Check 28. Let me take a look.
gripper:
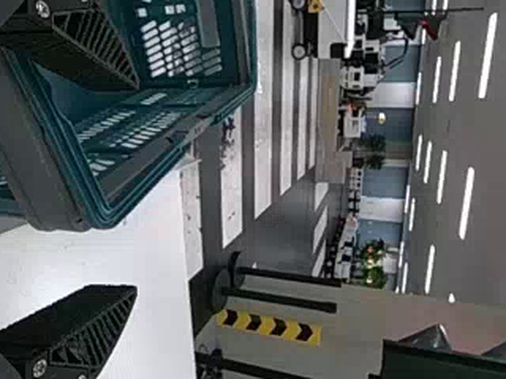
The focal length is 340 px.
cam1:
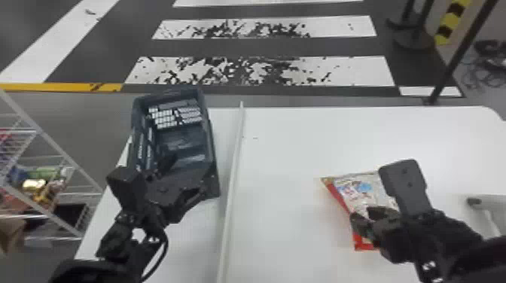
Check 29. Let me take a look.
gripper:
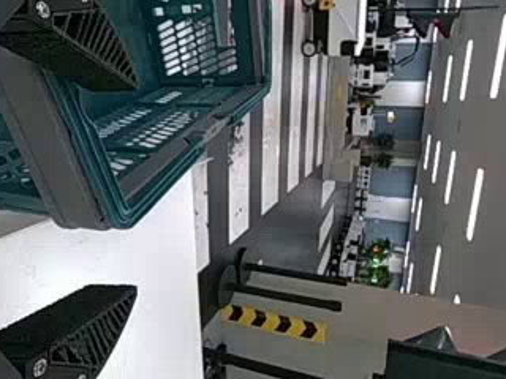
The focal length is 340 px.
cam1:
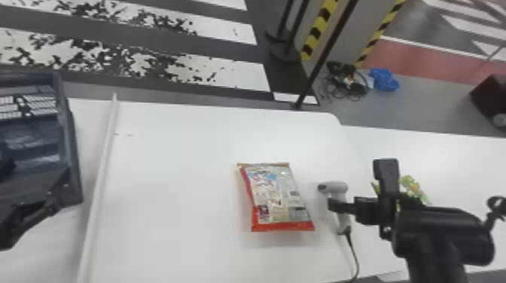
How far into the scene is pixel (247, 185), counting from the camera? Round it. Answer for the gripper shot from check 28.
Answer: 3.1 m.
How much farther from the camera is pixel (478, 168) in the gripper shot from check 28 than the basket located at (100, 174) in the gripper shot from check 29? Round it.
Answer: 5.1 m.
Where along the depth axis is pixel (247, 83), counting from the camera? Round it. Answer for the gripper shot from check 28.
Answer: 0.4 m.
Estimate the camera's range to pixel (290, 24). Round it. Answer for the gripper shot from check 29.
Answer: 3.6 m.
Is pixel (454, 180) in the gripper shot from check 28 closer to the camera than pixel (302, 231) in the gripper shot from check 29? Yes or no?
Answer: No.
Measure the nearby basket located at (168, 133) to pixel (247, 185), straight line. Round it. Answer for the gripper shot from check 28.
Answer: 2.8 m.
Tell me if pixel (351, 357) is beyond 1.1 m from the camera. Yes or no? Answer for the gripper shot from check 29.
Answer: Yes.
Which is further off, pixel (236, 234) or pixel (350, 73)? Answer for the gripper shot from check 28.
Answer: Pixel (350, 73).
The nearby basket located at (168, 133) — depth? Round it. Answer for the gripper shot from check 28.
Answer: 0.3 m.
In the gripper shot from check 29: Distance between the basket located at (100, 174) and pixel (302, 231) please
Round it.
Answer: 5.3 m.
